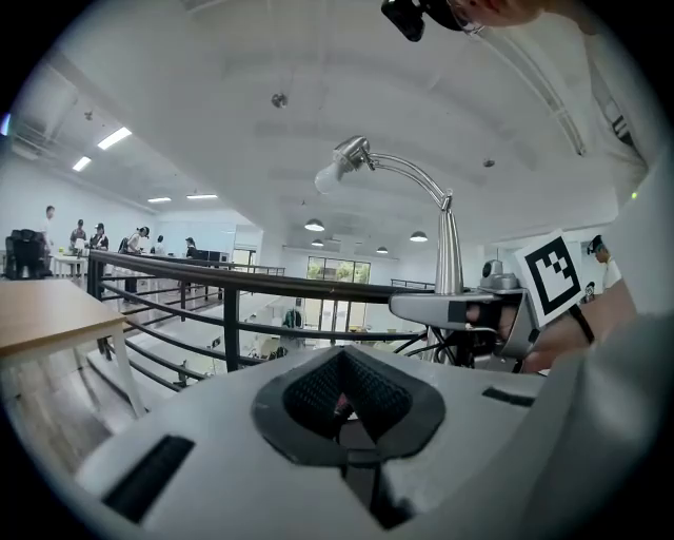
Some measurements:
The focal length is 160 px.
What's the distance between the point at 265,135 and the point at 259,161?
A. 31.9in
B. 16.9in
A.
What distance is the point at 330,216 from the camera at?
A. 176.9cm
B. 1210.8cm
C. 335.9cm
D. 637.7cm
D.
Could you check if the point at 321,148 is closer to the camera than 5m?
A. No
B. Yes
B.
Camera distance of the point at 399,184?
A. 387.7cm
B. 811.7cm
A.
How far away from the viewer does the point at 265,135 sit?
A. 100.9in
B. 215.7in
A.
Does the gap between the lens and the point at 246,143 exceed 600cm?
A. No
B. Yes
A.
